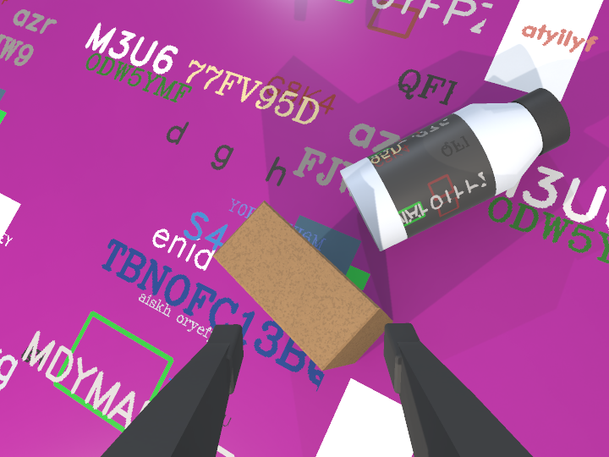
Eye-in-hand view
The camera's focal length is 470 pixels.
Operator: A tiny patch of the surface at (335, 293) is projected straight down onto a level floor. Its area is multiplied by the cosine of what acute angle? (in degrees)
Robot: 0
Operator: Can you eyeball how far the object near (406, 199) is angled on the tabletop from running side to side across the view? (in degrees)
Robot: 24
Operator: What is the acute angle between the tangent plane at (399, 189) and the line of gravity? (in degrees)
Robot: 74
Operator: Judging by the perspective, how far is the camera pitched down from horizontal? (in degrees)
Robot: 70
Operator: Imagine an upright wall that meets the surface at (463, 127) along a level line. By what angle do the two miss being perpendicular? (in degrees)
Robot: 18
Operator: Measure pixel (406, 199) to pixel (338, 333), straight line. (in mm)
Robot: 80
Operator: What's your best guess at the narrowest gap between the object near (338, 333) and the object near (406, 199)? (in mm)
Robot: 21
